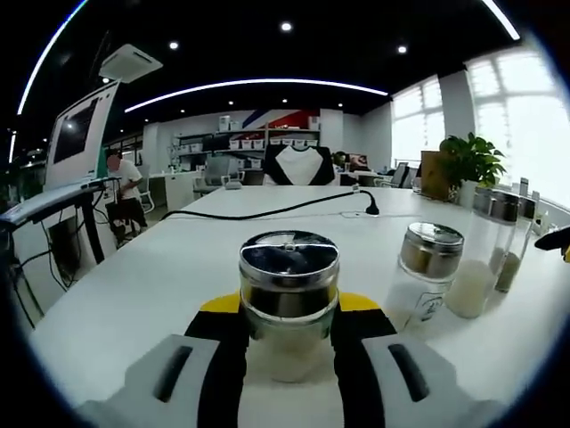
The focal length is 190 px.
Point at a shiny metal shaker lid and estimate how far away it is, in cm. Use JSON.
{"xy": [288, 267], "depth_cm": 7.5}
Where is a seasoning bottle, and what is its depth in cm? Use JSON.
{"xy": [432, 247], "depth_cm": 8.1}
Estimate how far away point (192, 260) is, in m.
0.22
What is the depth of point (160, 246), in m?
0.25
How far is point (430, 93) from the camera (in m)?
2.05
